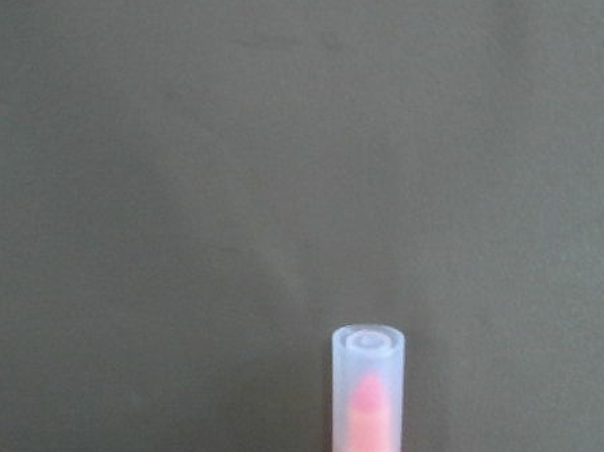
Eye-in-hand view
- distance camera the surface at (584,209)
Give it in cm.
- Around 14cm.
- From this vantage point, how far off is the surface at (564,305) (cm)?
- That's 14cm.
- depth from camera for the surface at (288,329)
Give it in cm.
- 15cm from the camera.
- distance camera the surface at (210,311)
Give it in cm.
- Approximately 15cm.
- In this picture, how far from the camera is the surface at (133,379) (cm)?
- I'd say 15cm.
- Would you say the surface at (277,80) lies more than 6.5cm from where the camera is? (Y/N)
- Y
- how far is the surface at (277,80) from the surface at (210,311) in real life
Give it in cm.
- Approximately 5cm.
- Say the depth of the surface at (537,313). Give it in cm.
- The camera is 14cm from the surface at (537,313).
